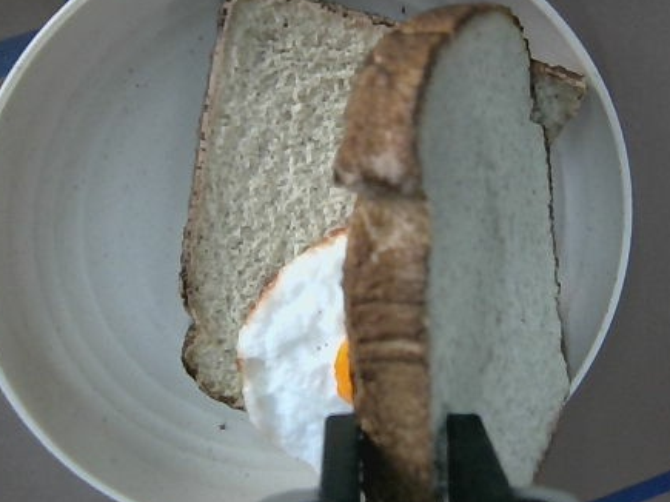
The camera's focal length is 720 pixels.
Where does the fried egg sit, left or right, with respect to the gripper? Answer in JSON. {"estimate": "left"}
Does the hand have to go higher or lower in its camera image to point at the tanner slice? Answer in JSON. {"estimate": "up"}
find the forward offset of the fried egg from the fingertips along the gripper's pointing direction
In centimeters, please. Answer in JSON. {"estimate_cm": 6.3}
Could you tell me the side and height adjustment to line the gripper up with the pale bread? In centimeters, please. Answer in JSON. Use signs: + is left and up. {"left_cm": -1.7, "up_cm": 3.7}
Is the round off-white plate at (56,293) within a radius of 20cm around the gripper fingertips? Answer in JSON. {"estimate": true}
